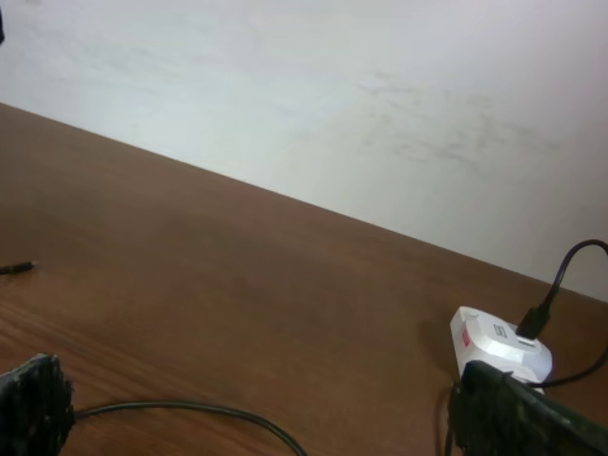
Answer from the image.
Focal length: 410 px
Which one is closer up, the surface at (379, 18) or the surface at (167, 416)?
the surface at (167, 416)
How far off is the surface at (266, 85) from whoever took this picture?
0.578 meters
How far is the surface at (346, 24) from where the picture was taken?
0.533 meters
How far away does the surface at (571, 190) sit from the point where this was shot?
0.577 meters
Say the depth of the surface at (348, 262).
0.517 meters
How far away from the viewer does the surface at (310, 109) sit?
0.583 meters
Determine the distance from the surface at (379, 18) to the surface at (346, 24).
0.041 meters
